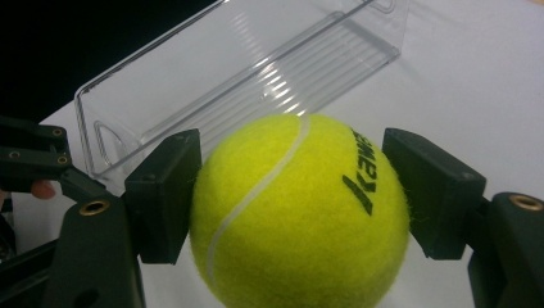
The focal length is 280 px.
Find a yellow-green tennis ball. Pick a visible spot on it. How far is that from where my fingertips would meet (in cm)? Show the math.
Where the fingertips would meet: at (293, 170), depth ≈ 11.2 cm
Yellow-green tennis ball: at (299, 214), depth ≈ 6.5 cm
Forward = object depth − fingertip depth = 6.5 − 11.2 = -4.7 cm
Right of the fingertips ≈ -0.2 cm
Down from the fingertips ≈ 0.8 cm
Total distance = √(forward² + right² + down²) = √((-4.7)² + (-0.2)² + 0.8²) = 4.8 cm
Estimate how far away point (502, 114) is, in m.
0.198
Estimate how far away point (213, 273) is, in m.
0.074
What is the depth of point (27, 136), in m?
0.173
